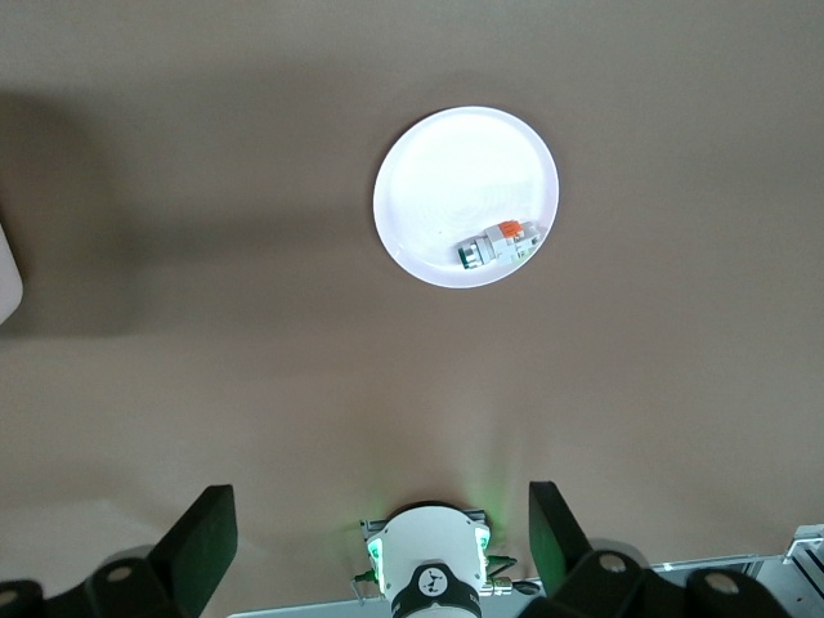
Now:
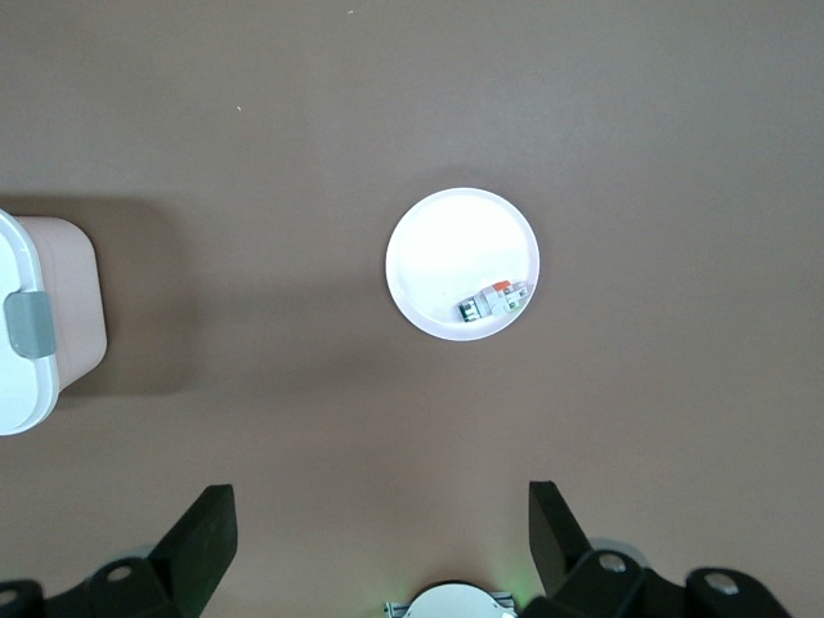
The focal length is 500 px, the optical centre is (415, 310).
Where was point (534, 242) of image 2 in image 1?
[555, 177]
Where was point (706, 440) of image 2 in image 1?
[692, 383]
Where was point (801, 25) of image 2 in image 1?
out of view
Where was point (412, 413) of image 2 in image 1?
[396, 358]
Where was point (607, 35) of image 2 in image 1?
out of view
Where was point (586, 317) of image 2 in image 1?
[598, 262]
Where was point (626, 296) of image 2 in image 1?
[646, 241]
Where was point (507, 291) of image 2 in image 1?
[518, 238]
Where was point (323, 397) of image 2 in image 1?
[297, 341]
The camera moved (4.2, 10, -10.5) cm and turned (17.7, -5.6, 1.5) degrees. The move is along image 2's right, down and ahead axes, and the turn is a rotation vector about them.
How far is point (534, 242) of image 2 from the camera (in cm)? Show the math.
Same point in image 1: (555, 177)
Lens distortion: small
Without the rotation = (555, 177) rotated by (-17.7, 5.6, -1.5) degrees = (602, 329)
Parallax in y = 329 - 242 = 87 px
Pixels from centre = 329 - 310 = 19 px
Depth = (focal length · move down - pixels from centre · move ahead) / parallax = (500 · 10 - 19 · (-10.5)) / 87 = (5000 - (-199.5)) / 87 = 5199.5 / 87 = 59.8 cm
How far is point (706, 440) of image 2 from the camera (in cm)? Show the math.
Same point in image 1: (692, 383)
Lens distortion: small
Without the rotation = (692, 383) rotated by (-17.7, 5.6, -1.5) degrees = (798, 556)
Parallax in y = 556 - 440 = 116 px
Pixels from centre = 556 - 310 = 246 px
Depth = (focal length · move down - pixels from centre · move ahead) / parallax = (500 · 10 - 246 · (-10.5)) / 116 = (5000 - (-2583)) / 116 = 7583 / 116 = 65.4 cm
